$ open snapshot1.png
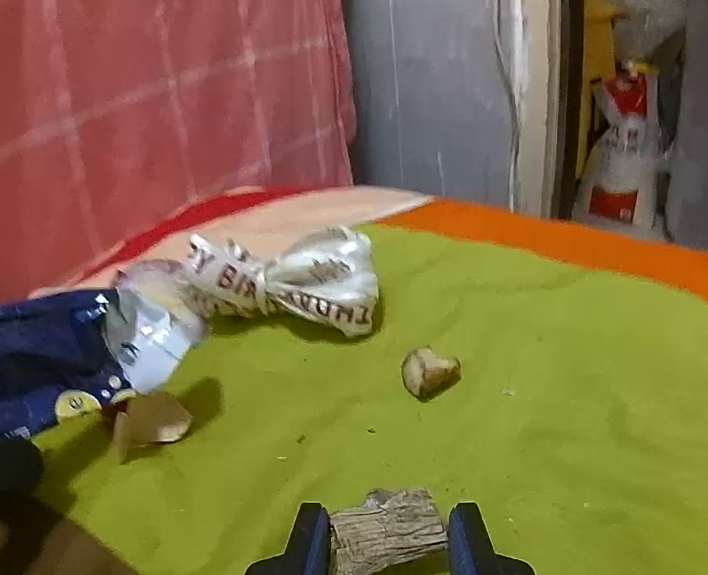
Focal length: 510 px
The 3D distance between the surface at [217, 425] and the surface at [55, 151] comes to 9.4 in.
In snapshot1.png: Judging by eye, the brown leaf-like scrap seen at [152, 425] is 6.5 in from the camera.
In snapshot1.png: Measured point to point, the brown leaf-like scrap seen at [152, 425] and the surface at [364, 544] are 3.8 in apart.
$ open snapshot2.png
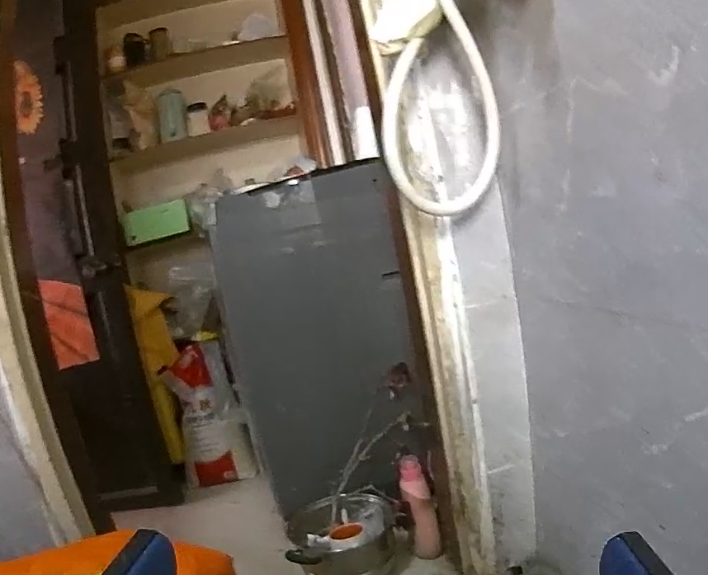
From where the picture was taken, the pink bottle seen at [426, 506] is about 38.3 in away.
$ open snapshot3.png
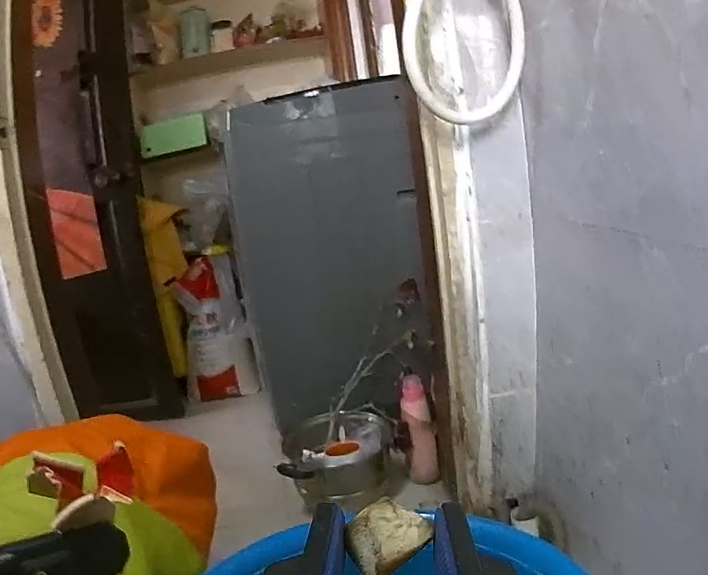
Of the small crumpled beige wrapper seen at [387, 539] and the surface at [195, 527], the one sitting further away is the surface at [195, 527].
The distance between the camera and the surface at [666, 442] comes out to 19.1 in.
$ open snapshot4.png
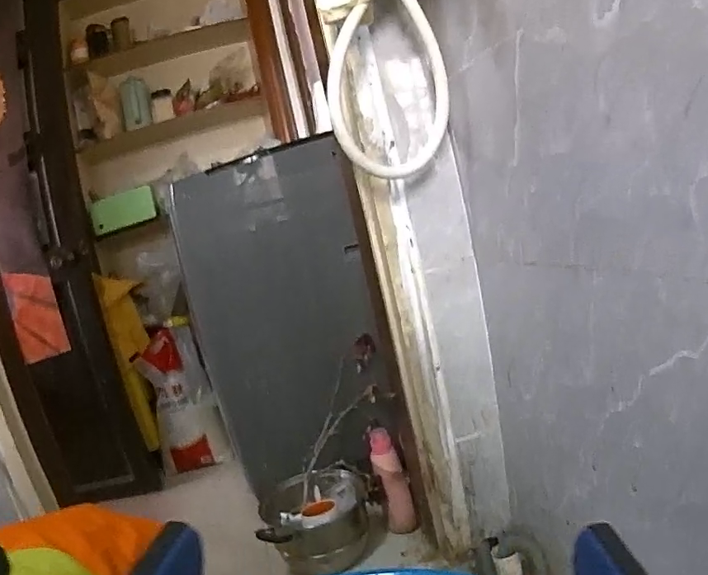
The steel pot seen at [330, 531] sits 35.1 in from the camera.
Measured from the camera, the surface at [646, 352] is 17.9 in away.
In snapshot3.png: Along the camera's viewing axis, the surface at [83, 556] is 4.9 in out.
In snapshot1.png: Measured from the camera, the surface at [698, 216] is 38.3 in away.
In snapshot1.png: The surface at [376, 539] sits 4.2 in from the camera.
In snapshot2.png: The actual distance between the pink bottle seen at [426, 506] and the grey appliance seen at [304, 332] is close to 18.3 in.
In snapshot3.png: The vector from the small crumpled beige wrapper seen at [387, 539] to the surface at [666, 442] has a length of 20.6 in.
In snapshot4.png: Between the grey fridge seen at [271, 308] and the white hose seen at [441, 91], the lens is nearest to the white hose.
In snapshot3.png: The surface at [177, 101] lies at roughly 73.7 in from the camera.
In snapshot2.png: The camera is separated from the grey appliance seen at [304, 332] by 44.7 in.
